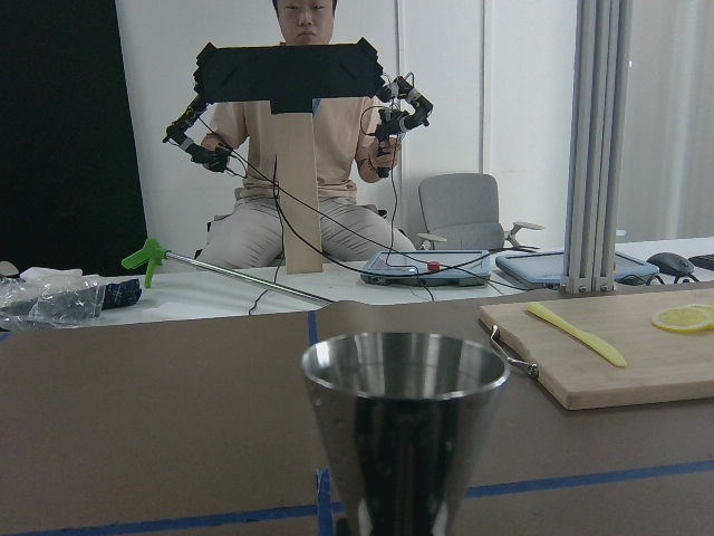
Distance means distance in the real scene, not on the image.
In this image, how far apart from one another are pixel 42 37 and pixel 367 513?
2.604 metres

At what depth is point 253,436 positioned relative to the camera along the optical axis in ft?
1.413

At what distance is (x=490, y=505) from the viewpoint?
0.338 meters

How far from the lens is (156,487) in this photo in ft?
1.216

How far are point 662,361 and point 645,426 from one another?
0.334 ft

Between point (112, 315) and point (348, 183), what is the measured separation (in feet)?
3.183

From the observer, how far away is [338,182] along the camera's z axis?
1.789 m

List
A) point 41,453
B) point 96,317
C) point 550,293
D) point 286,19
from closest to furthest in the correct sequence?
point 41,453 → point 550,293 → point 96,317 → point 286,19

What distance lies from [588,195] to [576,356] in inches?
11.16

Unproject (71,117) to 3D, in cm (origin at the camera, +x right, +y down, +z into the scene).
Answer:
(-124.5, -66.7, 225.5)

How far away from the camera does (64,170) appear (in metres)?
2.292

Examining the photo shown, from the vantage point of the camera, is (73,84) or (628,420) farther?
(73,84)

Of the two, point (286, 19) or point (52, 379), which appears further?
point (286, 19)

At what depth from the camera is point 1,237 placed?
7.526 ft

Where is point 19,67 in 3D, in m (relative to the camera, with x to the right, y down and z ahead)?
(-1.424, -0.857, 2.172)

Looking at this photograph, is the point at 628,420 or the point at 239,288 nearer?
the point at 628,420

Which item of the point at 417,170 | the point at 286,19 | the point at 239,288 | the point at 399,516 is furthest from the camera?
the point at 417,170

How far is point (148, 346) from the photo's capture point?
2.054 ft

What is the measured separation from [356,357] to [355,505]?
65 millimetres

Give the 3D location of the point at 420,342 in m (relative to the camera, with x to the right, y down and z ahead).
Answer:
(0.030, 0.034, 0.250)

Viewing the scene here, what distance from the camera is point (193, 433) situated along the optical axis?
437mm

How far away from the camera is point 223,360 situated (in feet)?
1.904

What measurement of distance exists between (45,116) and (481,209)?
2.038m
